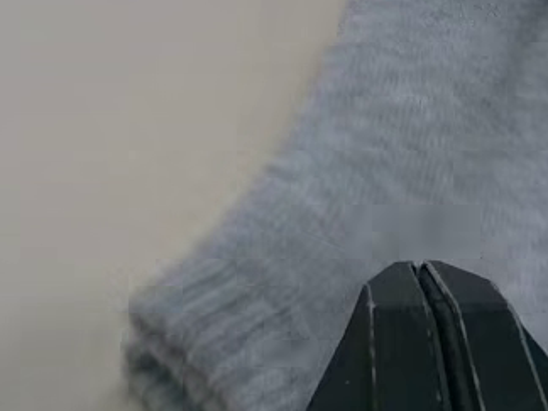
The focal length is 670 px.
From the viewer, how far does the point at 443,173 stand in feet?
0.361

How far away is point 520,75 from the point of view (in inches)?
5.03

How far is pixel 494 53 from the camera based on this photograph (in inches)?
5.03

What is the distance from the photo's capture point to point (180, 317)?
8.6cm

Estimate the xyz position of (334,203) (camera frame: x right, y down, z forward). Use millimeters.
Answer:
(9, 0, 101)

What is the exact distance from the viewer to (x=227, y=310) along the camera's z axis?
0.283 ft

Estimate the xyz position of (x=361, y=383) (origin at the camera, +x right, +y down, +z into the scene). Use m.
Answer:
(0.009, 0.018, 0.065)

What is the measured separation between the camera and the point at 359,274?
0.095 m

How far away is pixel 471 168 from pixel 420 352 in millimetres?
53

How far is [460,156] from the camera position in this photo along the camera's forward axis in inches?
4.44

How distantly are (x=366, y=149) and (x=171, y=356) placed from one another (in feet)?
0.154

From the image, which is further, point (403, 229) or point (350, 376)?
point (403, 229)

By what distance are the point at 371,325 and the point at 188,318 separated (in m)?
0.026

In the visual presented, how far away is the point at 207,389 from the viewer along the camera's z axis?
0.081m

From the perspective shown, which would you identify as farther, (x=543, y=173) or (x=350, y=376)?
(x=543, y=173)

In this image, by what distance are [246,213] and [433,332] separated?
0.038 meters

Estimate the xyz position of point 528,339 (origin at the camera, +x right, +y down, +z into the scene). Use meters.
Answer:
(0.027, 0.014, 0.069)

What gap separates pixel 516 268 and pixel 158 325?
0.178 feet

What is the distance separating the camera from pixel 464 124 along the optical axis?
4.59 inches

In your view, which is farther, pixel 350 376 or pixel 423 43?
pixel 423 43
